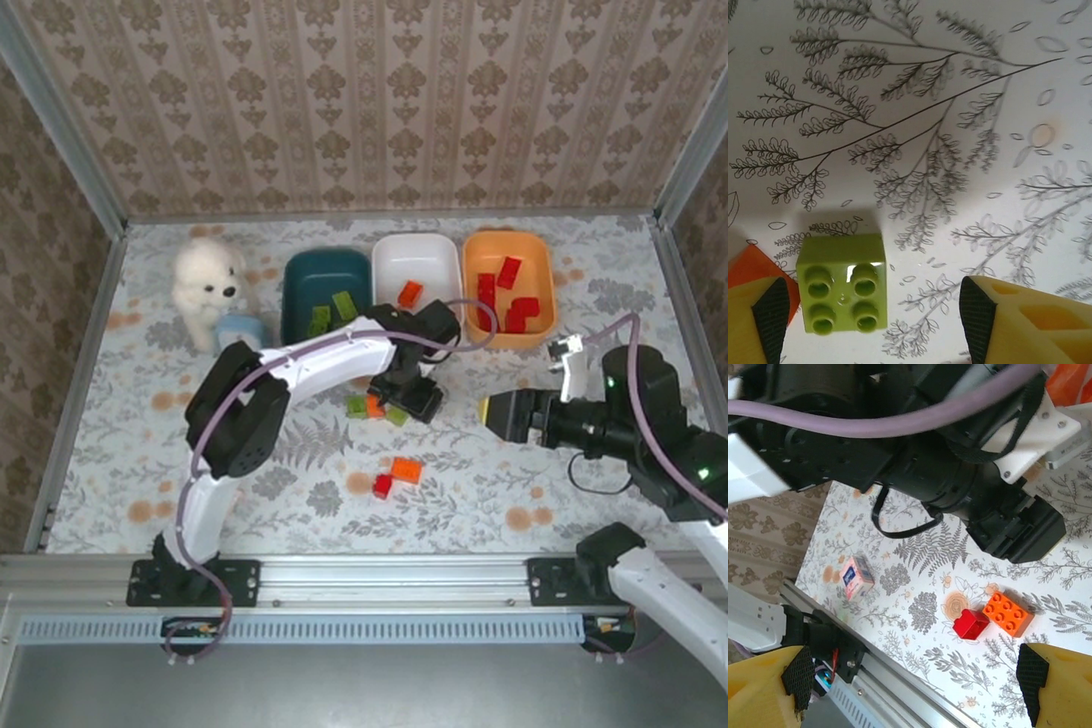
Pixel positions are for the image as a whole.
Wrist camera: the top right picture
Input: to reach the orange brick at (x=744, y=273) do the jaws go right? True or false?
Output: false
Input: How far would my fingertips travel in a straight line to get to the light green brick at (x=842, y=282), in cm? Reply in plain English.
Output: Something like 1.6 centimetres.
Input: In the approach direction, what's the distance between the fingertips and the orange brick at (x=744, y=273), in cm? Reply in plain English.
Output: About 1.5 centimetres.
